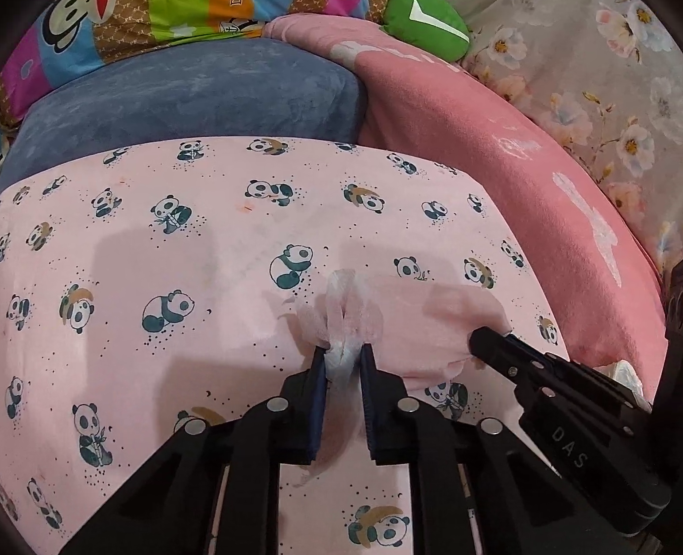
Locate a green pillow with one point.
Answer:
(428, 25)

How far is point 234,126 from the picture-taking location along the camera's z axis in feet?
1.151

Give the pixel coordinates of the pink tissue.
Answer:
(428, 329)

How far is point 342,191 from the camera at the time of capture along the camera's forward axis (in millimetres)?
211

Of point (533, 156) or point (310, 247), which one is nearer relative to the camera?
point (310, 247)

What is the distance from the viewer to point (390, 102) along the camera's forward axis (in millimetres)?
424

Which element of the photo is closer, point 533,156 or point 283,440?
point 283,440

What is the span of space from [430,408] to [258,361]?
0.292 feet

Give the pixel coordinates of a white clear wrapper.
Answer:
[339, 321]

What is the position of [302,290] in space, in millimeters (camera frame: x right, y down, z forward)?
(-23, 7, 157)

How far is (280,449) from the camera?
0.064 m

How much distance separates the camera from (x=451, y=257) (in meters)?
0.210

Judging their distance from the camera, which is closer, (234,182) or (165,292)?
(165,292)

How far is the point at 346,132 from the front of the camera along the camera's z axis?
0.533 meters

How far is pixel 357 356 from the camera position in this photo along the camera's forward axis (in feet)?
0.403

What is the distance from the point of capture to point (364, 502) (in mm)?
104

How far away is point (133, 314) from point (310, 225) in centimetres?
12.8

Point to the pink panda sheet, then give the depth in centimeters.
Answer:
(162,268), 13.7 centimeters

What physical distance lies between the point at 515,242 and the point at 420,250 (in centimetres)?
15.3

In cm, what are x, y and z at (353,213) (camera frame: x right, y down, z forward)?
(0.9, -4.8, 20.1)

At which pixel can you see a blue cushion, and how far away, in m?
[198, 96], 0.286 m

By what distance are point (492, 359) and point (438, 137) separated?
0.383 metres
